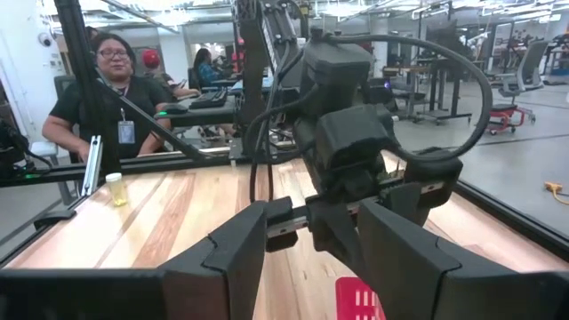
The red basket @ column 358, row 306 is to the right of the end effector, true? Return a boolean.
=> true
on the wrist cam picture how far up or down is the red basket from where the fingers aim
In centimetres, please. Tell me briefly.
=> Around 15.5 centimetres down, I think.
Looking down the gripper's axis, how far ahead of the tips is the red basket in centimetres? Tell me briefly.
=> Around 10.0 centimetres to go.
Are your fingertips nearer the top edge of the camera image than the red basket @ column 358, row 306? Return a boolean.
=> True.
